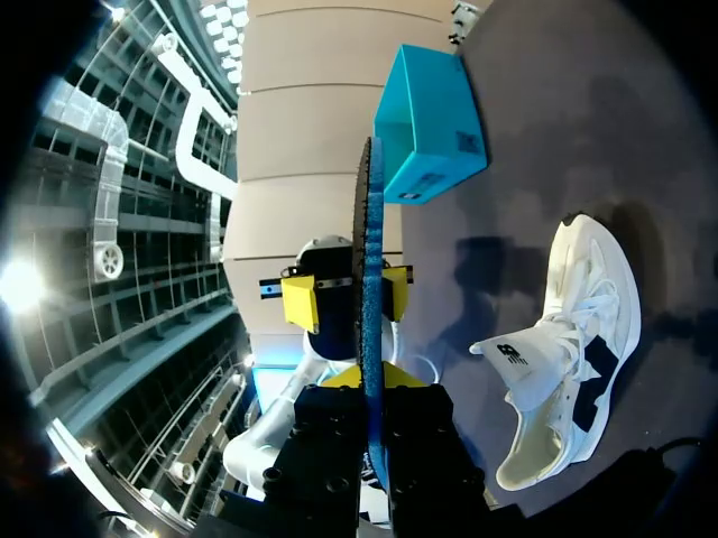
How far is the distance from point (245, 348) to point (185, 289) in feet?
9.979

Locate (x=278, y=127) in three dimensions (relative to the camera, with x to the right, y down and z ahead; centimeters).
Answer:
(-76.6, -119.0, 150.4)

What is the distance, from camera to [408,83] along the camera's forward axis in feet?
1.043

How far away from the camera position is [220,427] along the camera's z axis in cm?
449.4

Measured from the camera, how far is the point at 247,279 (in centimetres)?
161.0

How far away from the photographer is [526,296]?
29.5cm

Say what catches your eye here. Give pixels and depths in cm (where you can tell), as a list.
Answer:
- insole (365, 224)
- shoe (572, 337): 13.4 cm

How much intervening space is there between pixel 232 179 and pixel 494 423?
7024 mm

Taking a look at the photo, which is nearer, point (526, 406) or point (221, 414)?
point (526, 406)

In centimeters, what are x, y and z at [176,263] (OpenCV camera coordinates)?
(-500.5, -29.9, 441.9)

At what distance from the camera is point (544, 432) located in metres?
0.165

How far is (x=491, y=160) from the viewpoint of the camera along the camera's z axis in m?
0.342

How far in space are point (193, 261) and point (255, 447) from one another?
6.778m

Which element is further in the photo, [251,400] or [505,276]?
[251,400]

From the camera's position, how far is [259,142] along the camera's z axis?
5.012 ft

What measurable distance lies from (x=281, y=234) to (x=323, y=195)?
0.451 m

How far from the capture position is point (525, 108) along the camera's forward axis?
22.8 cm

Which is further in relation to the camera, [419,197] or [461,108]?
[419,197]
